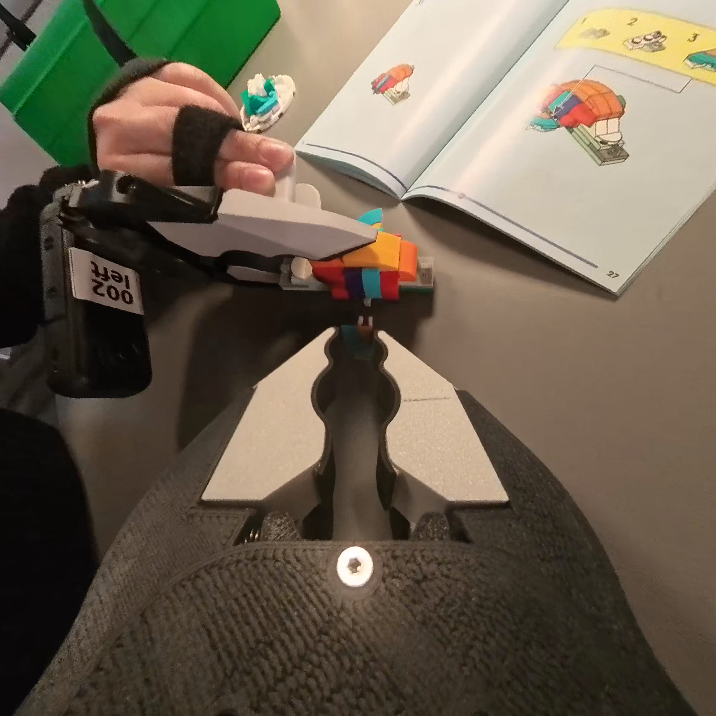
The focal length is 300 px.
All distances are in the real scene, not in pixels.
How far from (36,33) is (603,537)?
3116 millimetres

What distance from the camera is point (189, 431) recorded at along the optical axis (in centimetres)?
19.8

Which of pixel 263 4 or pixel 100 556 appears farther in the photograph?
pixel 263 4

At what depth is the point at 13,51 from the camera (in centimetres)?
171.2

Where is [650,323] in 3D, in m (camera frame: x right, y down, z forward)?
(0.111, -0.013, 0.114)

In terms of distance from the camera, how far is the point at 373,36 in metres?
0.249

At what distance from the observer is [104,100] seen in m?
0.145

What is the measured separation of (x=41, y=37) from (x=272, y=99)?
0.335 meters

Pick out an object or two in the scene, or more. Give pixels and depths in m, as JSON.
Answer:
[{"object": "model", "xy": [371, 267], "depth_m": 0.134}, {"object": "green bin", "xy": [190, 37], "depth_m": 0.292}, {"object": "grey table", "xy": [581, 387], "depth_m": 0.117}, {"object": "open instruction booklet", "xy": [503, 116], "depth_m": 0.156}]

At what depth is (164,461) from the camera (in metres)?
0.199

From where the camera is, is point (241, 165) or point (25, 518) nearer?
point (241, 165)

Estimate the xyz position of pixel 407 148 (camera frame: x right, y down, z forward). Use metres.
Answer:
(0.030, -0.126, 0.181)

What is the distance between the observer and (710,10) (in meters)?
0.128

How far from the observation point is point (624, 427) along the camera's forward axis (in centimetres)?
10.8

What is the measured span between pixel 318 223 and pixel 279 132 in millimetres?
209

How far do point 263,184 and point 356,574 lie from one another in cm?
14.7

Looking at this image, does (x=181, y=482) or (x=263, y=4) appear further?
(x=263, y=4)

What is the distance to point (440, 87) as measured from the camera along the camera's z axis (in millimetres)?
182
